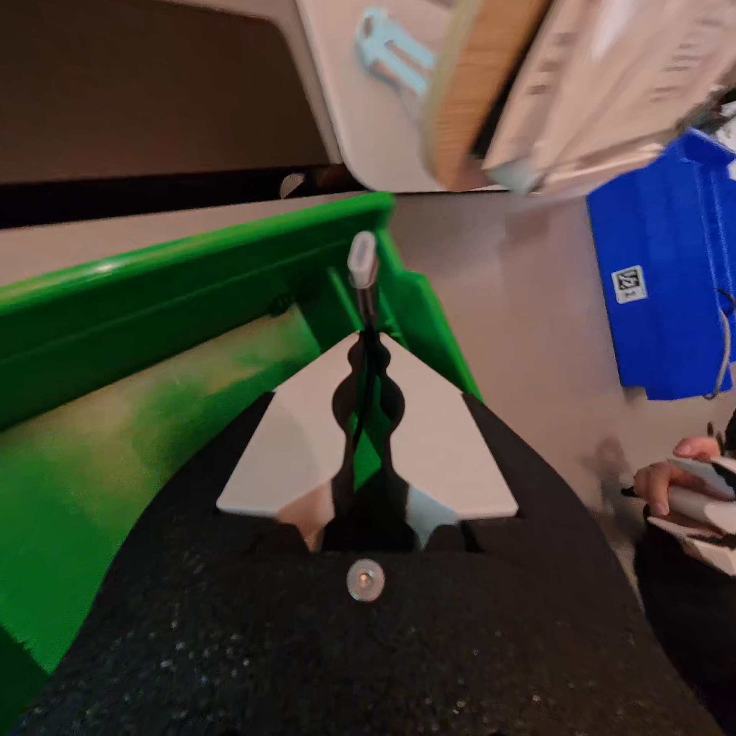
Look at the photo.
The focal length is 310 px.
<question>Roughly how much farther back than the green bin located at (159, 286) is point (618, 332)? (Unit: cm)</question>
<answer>32.2</answer>
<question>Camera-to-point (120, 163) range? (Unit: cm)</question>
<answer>16.1</answer>
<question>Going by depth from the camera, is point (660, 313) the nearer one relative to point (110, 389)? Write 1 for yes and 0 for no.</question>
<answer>0</answer>
